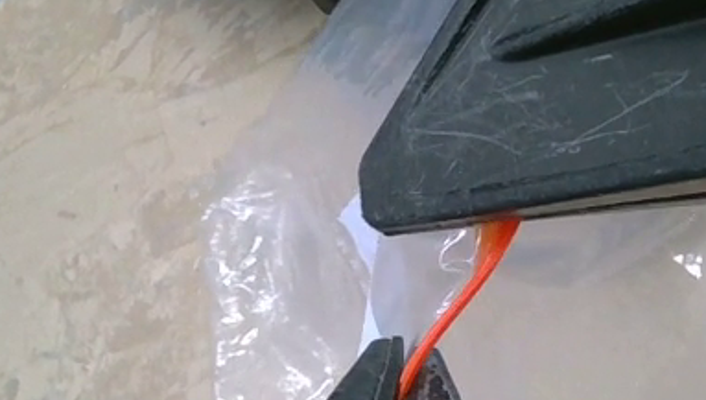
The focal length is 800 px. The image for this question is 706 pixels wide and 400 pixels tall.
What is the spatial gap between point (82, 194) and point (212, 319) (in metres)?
0.131

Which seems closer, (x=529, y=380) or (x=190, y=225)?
(x=529, y=380)

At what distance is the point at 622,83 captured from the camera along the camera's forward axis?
0.326 feet

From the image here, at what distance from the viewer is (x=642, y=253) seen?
15.54 inches

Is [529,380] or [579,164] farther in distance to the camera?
[529,380]

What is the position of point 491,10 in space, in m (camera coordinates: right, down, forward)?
(0.020, -0.028, 0.115)

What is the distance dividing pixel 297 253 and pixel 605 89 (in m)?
0.364

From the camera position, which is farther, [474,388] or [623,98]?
[474,388]

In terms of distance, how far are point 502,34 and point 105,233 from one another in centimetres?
43.8

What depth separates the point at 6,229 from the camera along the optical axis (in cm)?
54.0

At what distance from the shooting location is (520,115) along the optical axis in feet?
0.360

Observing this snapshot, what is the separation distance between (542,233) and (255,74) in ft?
0.689

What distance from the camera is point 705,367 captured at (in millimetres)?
368

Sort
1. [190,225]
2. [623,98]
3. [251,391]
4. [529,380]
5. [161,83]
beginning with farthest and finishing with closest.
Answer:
[161,83] > [190,225] > [251,391] > [529,380] > [623,98]

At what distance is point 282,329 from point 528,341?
0.453ft

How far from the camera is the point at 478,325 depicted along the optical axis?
0.413m

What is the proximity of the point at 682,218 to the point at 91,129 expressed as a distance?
14.72 inches

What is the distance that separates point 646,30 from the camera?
9.9 centimetres

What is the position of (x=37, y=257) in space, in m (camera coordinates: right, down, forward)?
(-0.196, 0.037, 0.525)

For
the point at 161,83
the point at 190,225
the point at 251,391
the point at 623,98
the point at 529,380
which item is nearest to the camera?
the point at 623,98

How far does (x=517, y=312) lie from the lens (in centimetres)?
40.8

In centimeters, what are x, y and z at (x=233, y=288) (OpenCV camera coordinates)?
(-6.7, 5.1, 46.7)

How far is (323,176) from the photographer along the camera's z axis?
462 mm
